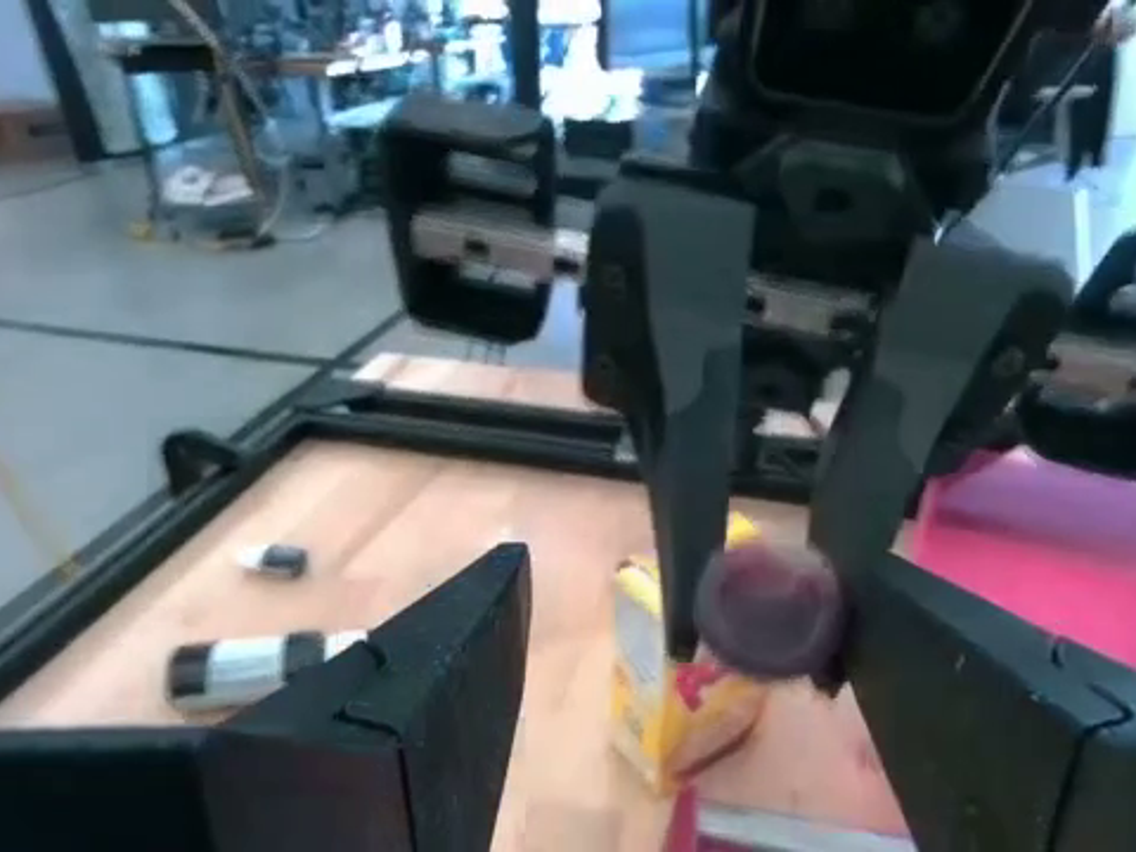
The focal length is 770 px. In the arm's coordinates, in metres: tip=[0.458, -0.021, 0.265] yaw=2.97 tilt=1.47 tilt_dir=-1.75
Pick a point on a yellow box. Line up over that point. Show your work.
Yellow box: at (670, 687)
Going straight down, the gripper lands at: (678, 566)
Offset right in the image: about 0.022 m
Offset up in the image: about 0.159 m, ignoring height (the point only appears below the landing spot because of the viewpoint)
Image right, in the arm's axes = (cos(yaw), sin(yaw)) = (cos(2.97), sin(2.97)) = (-0.985, 0.171)
Image up, in the arm's axes = (-sin(yaw), cos(yaw)) = (-0.171, -0.985)
Move = offset right * image right + offset up * image up = 0.022 * (-0.985, 0.171) + 0.159 * (-0.171, -0.985) = (-0.049, -0.153) m
New position = tip + move = (0.458, -0.021) + (-0.049, -0.153) = (0.409, -0.174) m
Length of the move = sqrt((-0.049)^2 + (-0.153)^2) = 0.161 m
Lined up before the move (within 0.02 m)? 0.161 >= 0.02, so no
